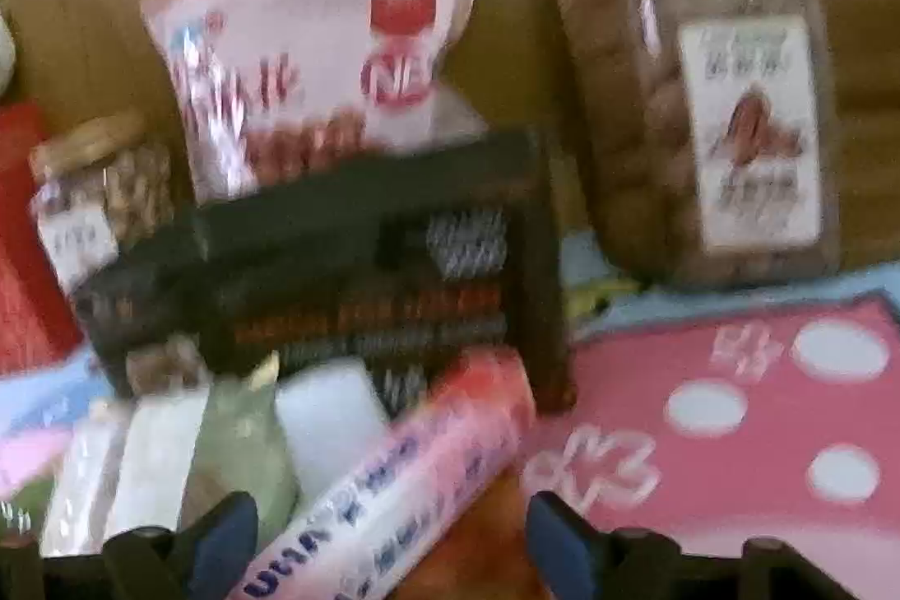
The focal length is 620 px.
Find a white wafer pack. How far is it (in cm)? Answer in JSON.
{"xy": [321, 578], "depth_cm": 13.1}
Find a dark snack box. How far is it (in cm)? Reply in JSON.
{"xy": [394, 262], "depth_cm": 19.9}
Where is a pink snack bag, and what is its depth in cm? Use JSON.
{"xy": [303, 62], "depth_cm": 33.1}
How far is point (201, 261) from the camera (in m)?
0.216
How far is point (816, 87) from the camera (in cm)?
19.0
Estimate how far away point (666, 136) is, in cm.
23.0
